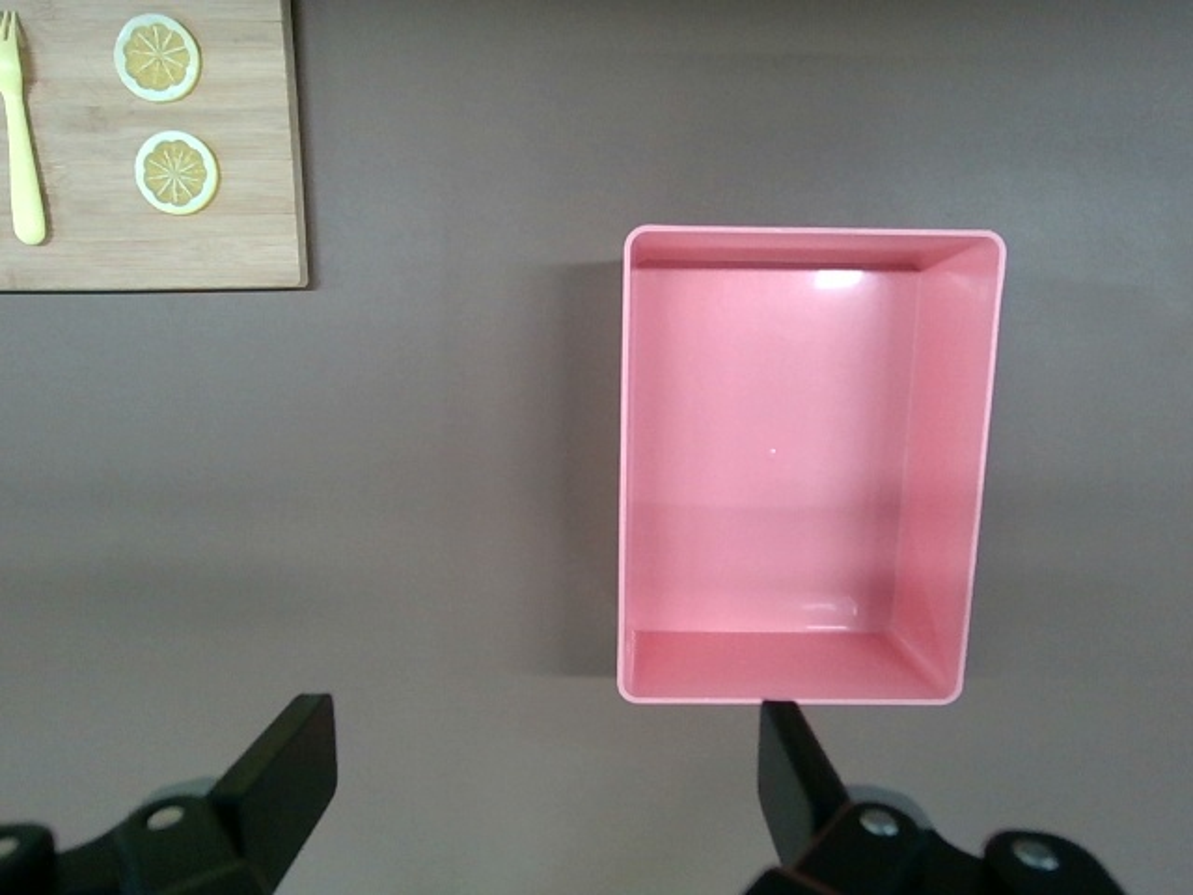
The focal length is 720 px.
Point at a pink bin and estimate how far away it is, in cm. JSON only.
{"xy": [785, 467], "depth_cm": 57.7}
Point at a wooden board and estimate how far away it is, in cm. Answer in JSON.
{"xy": [187, 254], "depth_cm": 54.1}
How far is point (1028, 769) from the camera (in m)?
0.618
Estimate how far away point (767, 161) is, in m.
0.540
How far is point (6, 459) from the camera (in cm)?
57.5
